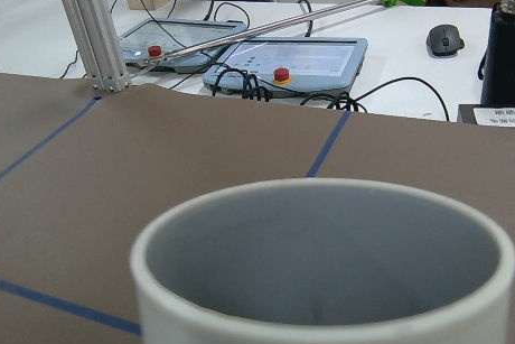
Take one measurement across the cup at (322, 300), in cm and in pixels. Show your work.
Physical size ~ 9.7 cm
Edges: (138, 300), (507, 300)
Size in pixels = 507 - 138 = 369 px
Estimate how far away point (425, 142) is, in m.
0.638
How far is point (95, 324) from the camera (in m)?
0.466
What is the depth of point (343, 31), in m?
1.219
